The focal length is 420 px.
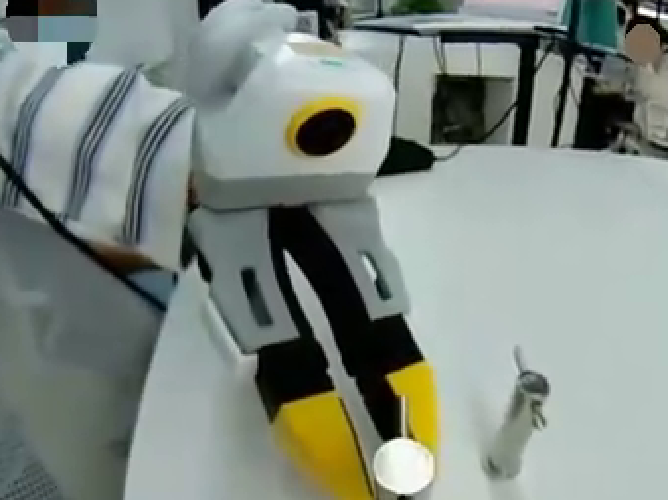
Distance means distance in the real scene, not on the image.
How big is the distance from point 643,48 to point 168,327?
88.70 inches

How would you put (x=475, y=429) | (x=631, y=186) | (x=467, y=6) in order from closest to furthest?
(x=475, y=429) < (x=631, y=186) < (x=467, y=6)

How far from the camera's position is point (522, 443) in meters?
0.144

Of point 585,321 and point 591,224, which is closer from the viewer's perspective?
point 585,321

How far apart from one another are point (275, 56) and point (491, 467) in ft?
0.630

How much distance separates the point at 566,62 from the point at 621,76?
57.7 cm

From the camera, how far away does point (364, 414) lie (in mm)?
201

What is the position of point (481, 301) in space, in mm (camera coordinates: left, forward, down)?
(-98, 265, 32)

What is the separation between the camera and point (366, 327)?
159mm

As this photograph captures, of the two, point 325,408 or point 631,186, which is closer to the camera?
point 325,408

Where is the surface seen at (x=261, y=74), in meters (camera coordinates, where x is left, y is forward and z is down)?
(0.025, 0.131, -0.059)

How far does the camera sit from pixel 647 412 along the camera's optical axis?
17.3cm

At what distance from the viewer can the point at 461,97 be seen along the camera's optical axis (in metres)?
2.198

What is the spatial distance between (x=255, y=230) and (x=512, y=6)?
28.03 inches

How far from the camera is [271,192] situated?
16.3 cm

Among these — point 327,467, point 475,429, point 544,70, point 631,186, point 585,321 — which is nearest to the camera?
point 327,467

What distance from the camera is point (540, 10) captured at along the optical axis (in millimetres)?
548

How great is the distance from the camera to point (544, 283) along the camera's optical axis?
10.89 inches

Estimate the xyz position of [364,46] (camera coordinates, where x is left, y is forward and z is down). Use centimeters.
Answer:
(-11.2, 187.1, -100.1)

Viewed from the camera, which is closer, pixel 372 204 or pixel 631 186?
pixel 372 204

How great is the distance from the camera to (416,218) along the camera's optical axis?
0.367 m

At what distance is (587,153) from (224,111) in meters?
0.556

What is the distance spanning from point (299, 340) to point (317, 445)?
0.122ft
